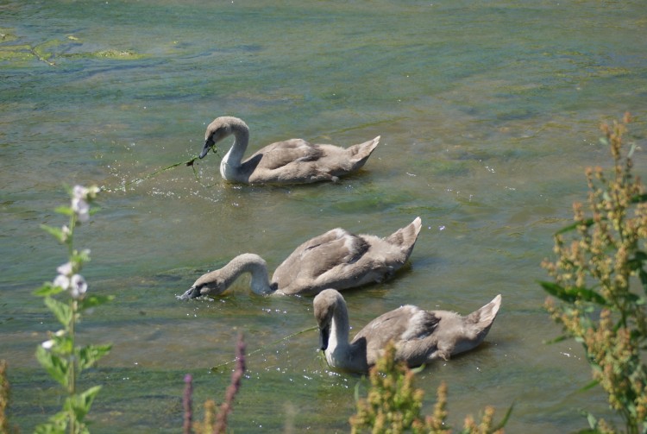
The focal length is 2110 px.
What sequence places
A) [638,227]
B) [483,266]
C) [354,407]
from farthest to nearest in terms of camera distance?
[483,266], [354,407], [638,227]

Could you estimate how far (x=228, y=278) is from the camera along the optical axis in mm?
16625

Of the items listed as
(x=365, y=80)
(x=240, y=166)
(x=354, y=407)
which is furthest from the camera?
(x=365, y=80)

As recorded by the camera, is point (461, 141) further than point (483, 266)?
Yes

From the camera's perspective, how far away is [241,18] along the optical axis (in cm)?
3353

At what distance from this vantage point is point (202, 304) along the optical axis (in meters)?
16.3

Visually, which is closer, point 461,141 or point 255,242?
point 255,242

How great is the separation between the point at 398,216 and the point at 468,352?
16.7ft

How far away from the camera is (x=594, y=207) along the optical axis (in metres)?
8.16

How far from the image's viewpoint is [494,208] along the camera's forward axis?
64.3 feet

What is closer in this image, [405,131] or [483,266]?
[483,266]

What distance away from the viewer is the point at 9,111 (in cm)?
2528

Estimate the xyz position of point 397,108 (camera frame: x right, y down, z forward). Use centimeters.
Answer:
(89, -131, 2544)

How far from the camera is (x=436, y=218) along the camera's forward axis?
1927 cm

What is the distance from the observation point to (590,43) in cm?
2987

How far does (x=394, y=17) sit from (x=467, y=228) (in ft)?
48.7

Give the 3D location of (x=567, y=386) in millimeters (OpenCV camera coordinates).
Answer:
(1520, 1055, 13164)

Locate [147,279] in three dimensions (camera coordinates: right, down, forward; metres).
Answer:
(-1.41, 0.50, 16.91)

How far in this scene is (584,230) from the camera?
820 centimetres

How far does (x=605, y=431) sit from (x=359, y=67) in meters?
21.1

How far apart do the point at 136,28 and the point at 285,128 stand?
887 centimetres

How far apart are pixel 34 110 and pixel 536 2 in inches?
467

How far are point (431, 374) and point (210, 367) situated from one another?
58.3 inches
